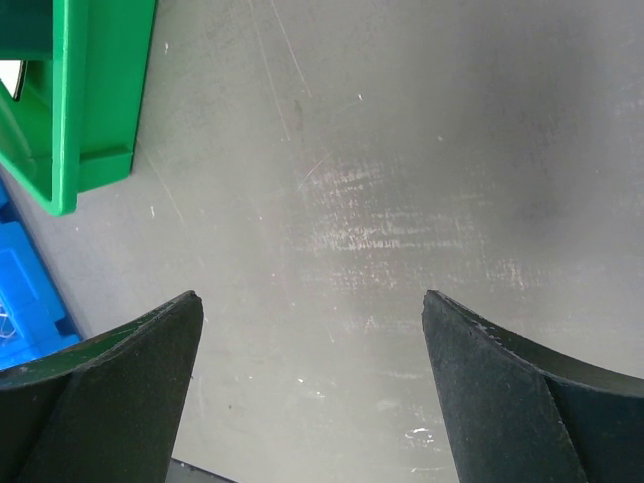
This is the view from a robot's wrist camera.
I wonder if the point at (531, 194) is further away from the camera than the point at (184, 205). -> no
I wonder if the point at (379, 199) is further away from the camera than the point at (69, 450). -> yes
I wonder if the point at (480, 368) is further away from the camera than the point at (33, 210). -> no
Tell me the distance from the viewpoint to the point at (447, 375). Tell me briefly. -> That's 121 mm.
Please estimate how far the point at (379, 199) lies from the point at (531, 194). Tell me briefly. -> Best guess: 69 mm.
